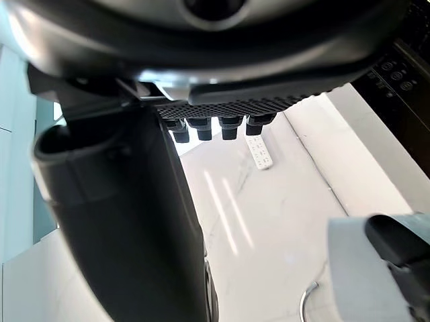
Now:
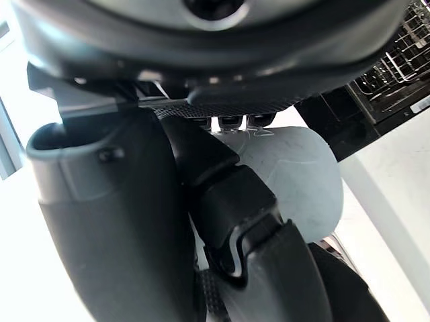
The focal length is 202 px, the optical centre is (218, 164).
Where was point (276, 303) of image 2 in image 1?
out of view
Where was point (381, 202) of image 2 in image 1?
out of view
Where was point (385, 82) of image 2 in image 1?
out of view
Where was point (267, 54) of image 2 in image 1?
on the gripper
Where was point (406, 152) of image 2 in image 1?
out of view
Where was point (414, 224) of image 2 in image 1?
out of view
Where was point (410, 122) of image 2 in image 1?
out of view
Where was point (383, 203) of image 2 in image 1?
out of view
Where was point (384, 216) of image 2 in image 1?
out of view
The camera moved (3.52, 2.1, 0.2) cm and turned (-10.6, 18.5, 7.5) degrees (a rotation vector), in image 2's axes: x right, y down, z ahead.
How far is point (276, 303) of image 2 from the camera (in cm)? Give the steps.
Same point in image 1: out of view, so can't triangulate
Estimated depth ≈ 5.8 cm
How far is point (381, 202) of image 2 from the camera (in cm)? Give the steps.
Same point in image 1: out of view, so can't triangulate
Estimated depth ≈ 33.8 cm
